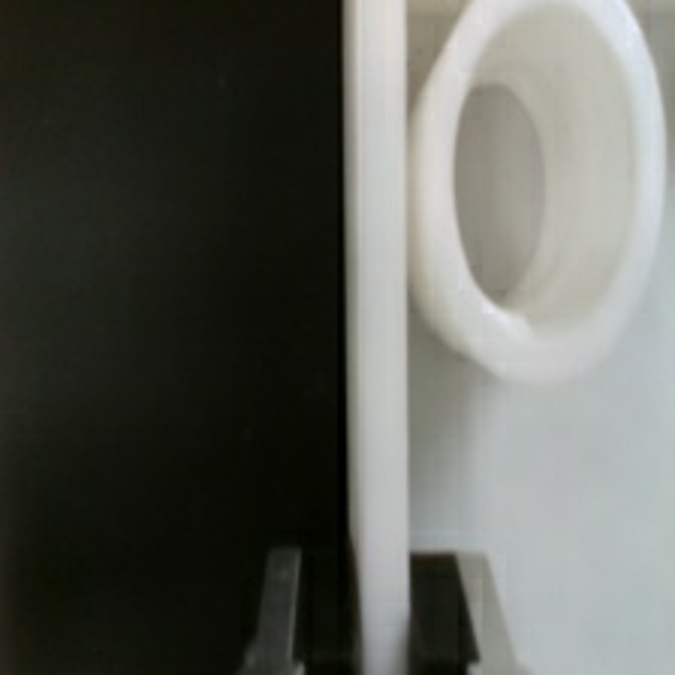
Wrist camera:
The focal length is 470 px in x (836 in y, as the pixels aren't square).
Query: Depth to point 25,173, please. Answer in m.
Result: It's roughly 0.091 metres from the lens.
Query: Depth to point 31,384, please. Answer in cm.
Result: Roughly 9.2 centimetres.
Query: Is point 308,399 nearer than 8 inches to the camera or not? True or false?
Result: true
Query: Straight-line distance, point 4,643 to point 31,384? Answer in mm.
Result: Roughly 30 millimetres.
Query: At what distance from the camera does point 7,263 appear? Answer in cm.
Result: Roughly 9.1 centimetres.
